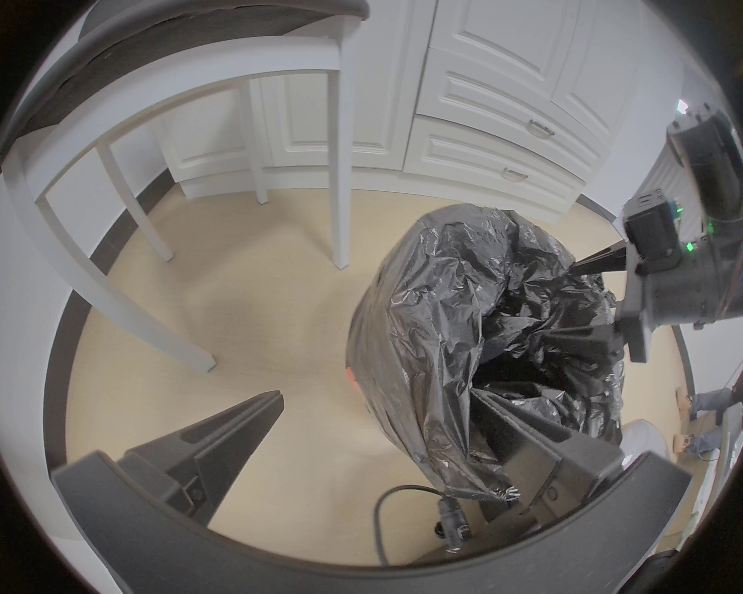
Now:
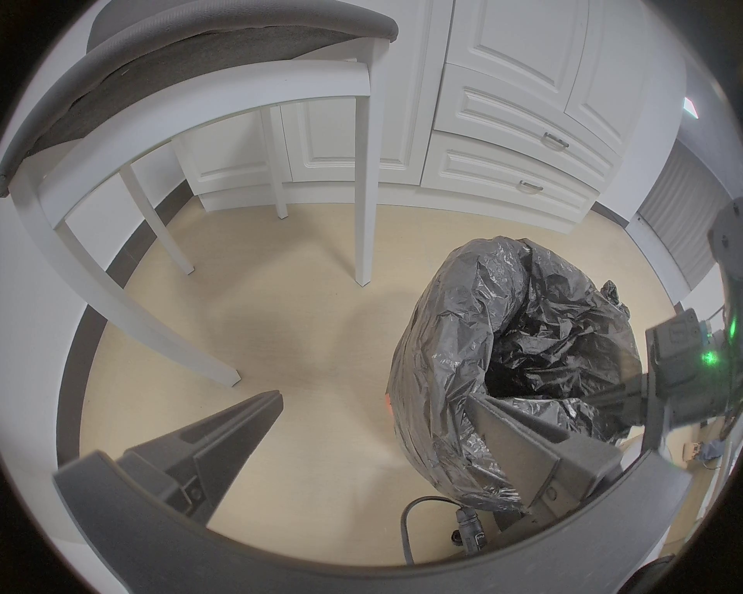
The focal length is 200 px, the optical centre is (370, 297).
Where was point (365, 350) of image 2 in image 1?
[342, 333]
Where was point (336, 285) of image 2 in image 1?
[313, 269]
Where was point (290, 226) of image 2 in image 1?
[270, 211]
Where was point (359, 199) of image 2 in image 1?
[333, 179]
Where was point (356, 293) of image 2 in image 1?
[334, 276]
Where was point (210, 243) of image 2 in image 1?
[190, 230]
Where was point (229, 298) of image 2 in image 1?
[207, 284]
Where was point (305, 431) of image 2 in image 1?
[281, 416]
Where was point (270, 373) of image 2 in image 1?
[246, 358]
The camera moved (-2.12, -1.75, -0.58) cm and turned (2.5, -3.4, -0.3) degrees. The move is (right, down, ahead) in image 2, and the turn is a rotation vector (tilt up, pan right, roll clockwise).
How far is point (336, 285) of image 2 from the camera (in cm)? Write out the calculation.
In image 1: (313, 269)
Lens distortion: small
Corrected for the turn = (313, 269) rotated by (-2.5, 3.4, 0.3) degrees = (326, 278)
Parallax in x = 326 - 336 = -10 px
Pixels from centre = 326 - 370 = -44 px
Depth = (focal length * move right - pixels from centre * move ahead) / parallax = (200 * (-2.12) - (-44) * (-0.58)) / (-10) = (-424 - 25.52) / (-10) = -449.52 / (-10) = 45.0 cm
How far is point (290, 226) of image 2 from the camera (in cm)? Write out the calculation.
In image 1: (270, 211)
Lens distortion: too large to triangulate
Estimated depth: about 56.3 cm
